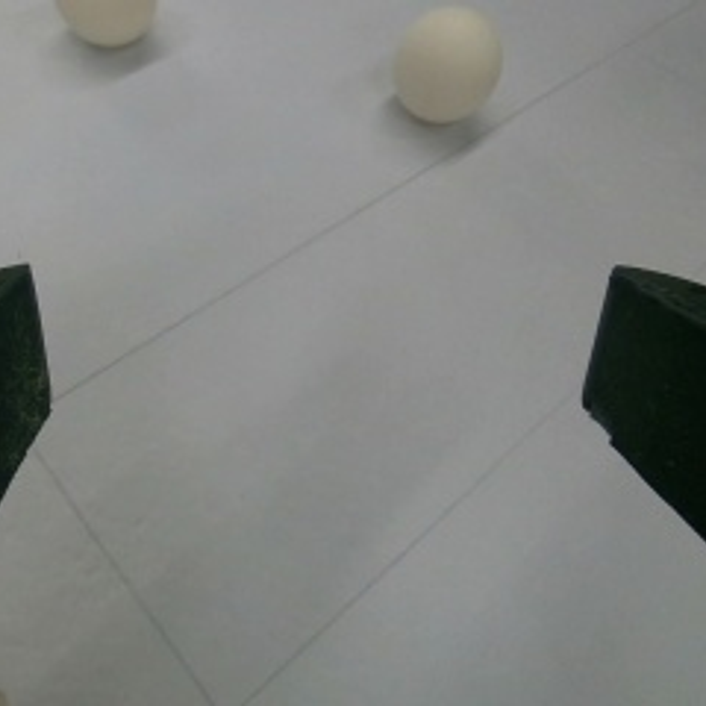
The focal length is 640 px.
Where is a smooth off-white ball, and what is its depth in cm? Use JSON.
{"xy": [448, 66], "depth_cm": 22.3}
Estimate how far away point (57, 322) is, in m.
0.191
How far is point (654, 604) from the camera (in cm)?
16.4
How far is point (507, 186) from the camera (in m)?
0.238
